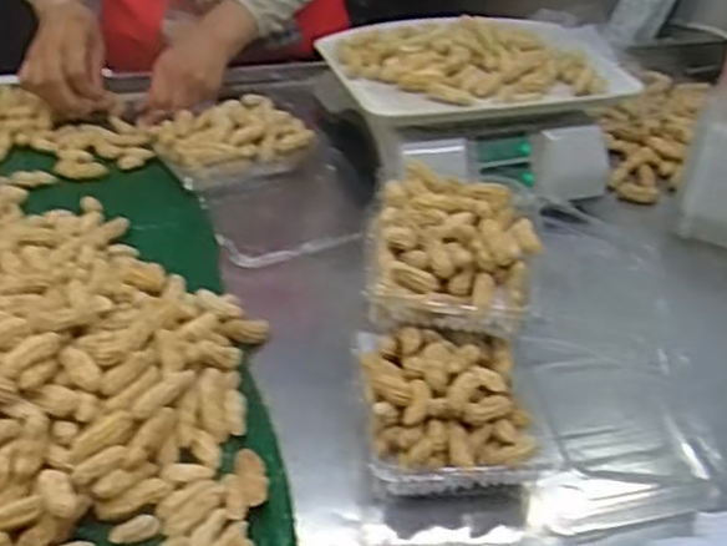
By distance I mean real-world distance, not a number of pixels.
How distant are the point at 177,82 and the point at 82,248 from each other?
0.283m

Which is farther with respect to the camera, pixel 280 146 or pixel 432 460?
pixel 280 146

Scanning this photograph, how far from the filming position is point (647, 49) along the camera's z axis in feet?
4.253

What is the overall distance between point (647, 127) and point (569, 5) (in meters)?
0.374

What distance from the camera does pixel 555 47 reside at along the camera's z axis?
0.940 m

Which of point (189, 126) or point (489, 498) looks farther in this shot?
point (189, 126)

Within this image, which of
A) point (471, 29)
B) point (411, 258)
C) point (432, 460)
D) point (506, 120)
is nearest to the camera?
point (432, 460)

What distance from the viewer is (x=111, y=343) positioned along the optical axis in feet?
1.985

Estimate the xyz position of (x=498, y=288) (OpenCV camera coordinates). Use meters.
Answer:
(0.102, 0.012, 0.645)

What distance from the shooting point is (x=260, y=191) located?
3.046 feet

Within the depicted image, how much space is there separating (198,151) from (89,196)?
11.7 centimetres

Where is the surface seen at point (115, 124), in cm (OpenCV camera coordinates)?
(-28.6, -17.2, 100.0)

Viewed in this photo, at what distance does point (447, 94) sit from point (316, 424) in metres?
0.365

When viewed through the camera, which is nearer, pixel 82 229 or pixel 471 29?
pixel 82 229

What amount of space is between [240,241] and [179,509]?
423 millimetres

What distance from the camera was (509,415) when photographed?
59.7cm

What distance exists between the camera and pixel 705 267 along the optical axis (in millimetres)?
867

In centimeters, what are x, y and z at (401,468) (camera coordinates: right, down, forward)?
(2.5, 12.9, 56.8)

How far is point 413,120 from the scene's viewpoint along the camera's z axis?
0.843 metres

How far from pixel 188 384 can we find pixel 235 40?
0.547m

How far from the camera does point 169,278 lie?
29.55 inches

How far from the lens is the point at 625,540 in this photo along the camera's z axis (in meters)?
0.582

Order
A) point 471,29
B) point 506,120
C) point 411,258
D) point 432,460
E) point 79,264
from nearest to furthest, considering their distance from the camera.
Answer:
1. point 432,460
2. point 411,258
3. point 79,264
4. point 506,120
5. point 471,29
